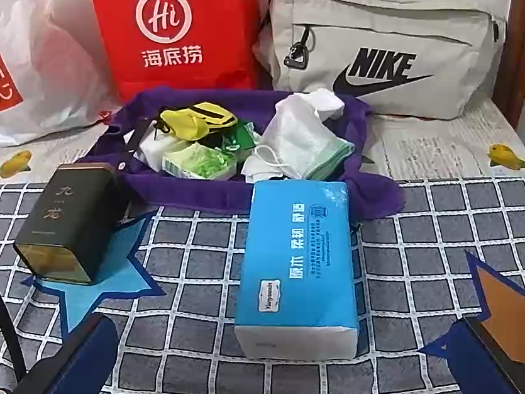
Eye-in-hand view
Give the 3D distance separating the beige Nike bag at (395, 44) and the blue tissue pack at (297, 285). It's about 38.2 centimeters.
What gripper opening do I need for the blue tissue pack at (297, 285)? Approximately 8.5 centimeters.
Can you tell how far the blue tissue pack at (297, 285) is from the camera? I'd estimate 27.9 centimeters.
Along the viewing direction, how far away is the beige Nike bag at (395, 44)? About 49.0 centimeters from the camera.
